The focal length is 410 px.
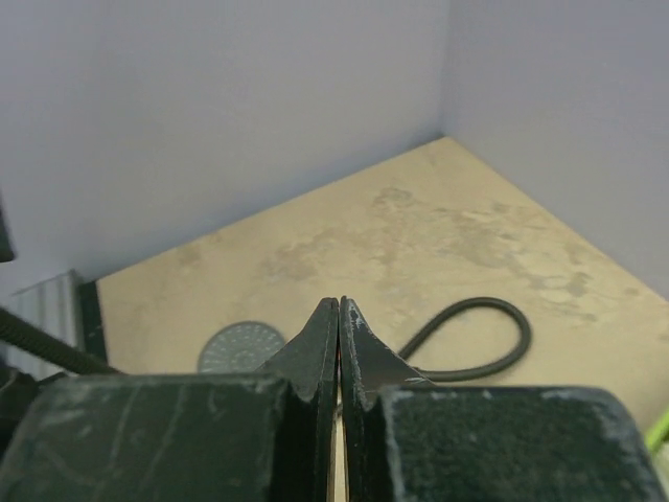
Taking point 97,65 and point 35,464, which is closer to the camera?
point 35,464

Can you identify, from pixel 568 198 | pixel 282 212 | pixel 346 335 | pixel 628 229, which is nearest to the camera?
pixel 346 335

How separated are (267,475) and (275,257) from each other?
0.640 meters

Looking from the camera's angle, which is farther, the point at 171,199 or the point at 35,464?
the point at 171,199

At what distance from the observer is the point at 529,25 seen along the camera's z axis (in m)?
0.569

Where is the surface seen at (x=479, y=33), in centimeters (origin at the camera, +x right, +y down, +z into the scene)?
(22.0, -35.9, 65.5)

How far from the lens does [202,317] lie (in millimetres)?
600

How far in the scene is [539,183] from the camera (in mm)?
670

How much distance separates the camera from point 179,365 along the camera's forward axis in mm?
553

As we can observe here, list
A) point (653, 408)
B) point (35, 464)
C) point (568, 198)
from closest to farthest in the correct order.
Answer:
point (35, 464)
point (653, 408)
point (568, 198)

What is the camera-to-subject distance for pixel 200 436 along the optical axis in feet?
0.101

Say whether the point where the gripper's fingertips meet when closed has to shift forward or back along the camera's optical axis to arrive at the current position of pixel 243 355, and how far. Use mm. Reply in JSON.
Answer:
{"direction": "forward", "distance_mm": 372}

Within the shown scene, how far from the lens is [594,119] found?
54.0 centimetres

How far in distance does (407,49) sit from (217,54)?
32.3 cm

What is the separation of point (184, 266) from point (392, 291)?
340 millimetres

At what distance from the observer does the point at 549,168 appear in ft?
2.107

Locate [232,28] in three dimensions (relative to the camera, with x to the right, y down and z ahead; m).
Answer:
(-0.150, -0.311, 0.555)

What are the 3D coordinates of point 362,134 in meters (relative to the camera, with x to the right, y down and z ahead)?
(0.036, -0.231, 0.773)

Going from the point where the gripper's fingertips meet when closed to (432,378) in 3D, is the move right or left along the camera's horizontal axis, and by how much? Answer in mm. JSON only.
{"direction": "right", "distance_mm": 106}

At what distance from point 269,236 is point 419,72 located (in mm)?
404

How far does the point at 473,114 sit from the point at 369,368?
76.0 centimetres

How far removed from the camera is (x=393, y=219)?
694 mm

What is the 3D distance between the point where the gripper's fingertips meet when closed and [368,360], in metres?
0.062

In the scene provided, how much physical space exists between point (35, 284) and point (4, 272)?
0.046 m

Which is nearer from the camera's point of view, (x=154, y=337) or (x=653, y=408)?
(x=653, y=408)

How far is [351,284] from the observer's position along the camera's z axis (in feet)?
2.010

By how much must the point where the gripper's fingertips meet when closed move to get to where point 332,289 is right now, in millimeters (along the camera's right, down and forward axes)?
(-13, 29, 462)
